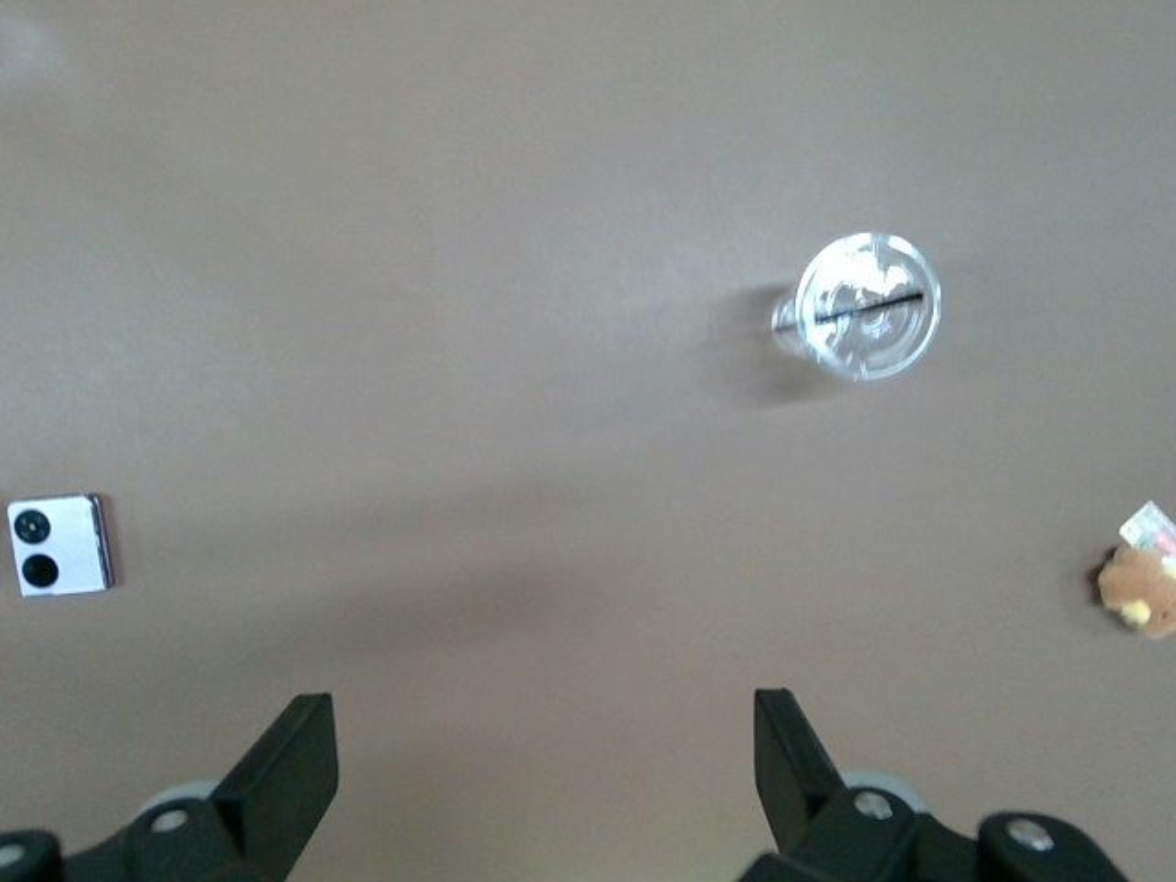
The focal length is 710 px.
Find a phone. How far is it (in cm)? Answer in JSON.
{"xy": [59, 544], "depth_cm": 61.8}
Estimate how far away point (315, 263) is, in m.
0.61
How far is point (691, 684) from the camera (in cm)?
64.9
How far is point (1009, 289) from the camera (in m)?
0.61
